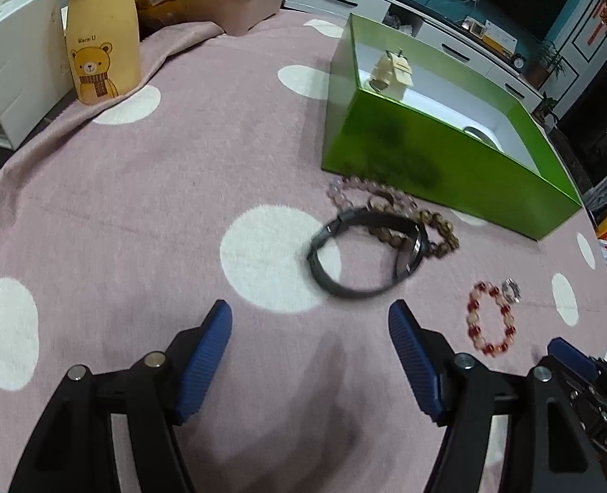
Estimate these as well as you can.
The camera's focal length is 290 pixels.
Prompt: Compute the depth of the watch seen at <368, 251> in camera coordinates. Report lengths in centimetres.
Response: 18.6 cm

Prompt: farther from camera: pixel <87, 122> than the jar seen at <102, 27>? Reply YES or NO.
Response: YES

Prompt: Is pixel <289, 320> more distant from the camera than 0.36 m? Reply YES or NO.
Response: NO

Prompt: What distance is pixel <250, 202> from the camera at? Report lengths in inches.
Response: 7.1 in

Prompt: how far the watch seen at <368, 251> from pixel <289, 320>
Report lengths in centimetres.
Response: 7.1 cm

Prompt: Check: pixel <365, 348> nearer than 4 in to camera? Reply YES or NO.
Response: NO

